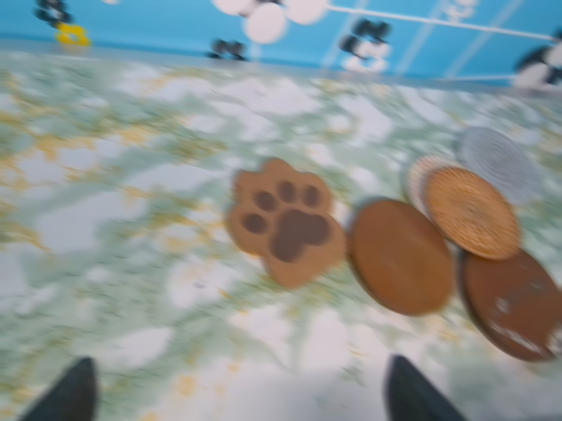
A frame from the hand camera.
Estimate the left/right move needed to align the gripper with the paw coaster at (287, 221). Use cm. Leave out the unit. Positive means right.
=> +5.0
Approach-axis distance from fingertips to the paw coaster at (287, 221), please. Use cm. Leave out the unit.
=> 23.9
